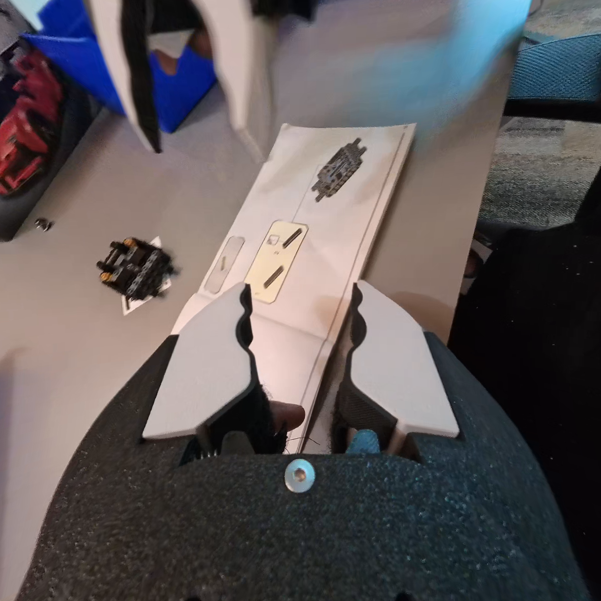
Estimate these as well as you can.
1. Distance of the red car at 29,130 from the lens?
It's roughly 0.339 m from the lens.
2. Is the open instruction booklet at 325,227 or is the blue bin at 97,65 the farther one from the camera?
The blue bin is further.
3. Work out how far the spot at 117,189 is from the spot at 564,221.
Straight line: 1.173 m.
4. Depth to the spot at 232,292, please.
0.116 m, roughly.
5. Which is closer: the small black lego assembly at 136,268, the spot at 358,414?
I'd say the spot at 358,414.
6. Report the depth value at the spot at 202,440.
The spot at 202,440 sits about 0.063 m away.
